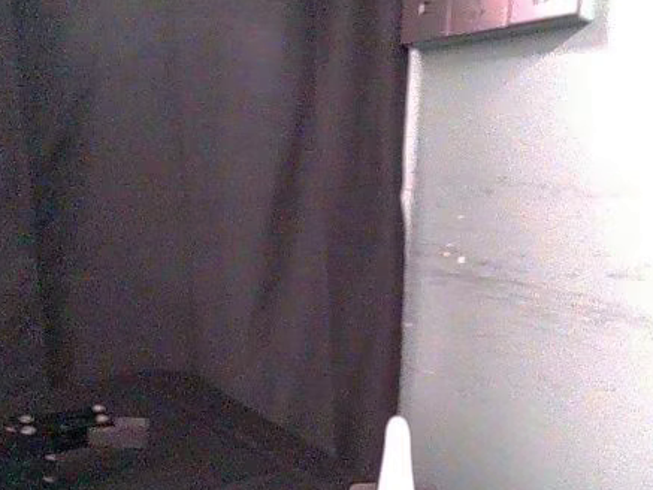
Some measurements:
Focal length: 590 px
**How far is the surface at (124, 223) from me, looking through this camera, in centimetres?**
Looks like 77.4 centimetres.

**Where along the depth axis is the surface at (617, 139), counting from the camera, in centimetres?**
Around 65.8 centimetres.

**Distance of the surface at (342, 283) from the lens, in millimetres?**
Its depth is about 887 millimetres.

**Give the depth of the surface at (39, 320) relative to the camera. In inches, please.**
Its depth is about 29.0 inches.

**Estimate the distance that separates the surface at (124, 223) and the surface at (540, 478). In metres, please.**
Straight line: 0.636 metres.

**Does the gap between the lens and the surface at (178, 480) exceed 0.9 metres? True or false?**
false

